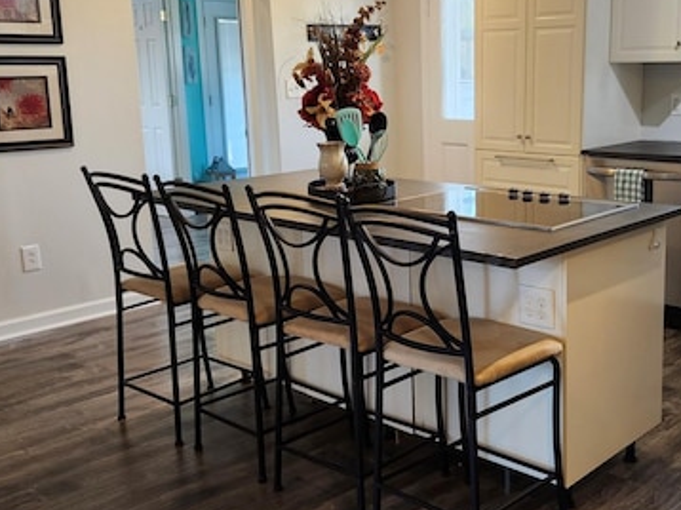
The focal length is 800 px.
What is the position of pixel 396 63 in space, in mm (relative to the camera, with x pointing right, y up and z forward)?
(432, 1456, 6070)

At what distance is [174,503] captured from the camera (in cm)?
275

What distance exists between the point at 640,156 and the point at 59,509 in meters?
3.08

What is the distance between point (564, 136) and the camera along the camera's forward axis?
440 centimetres

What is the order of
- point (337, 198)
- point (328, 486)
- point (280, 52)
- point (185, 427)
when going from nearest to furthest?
point (337, 198) → point (328, 486) → point (185, 427) → point (280, 52)

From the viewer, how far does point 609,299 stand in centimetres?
245

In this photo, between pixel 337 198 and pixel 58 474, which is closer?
pixel 337 198

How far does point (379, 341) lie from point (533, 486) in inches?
27.0

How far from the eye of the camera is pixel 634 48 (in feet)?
14.0

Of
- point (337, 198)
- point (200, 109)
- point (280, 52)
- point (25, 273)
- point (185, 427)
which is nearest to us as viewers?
point (337, 198)

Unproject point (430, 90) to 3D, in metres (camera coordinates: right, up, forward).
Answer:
(0.67, 1.22, 5.89)

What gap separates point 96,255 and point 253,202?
96.1 inches

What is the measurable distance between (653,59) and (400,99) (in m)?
2.30

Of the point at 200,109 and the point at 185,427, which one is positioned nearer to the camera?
the point at 185,427

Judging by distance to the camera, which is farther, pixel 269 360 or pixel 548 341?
pixel 269 360

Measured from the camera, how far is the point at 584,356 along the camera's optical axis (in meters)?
2.40

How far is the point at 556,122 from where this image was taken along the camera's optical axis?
174 inches

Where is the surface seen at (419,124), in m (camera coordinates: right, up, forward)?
(0.60, 0.99, 6.04)

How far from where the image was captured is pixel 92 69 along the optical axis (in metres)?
4.61

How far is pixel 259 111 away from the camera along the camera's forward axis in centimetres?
554

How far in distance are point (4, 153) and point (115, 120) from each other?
2.03ft

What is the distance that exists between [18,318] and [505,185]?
2822 mm

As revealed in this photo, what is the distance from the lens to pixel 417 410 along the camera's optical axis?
113 inches
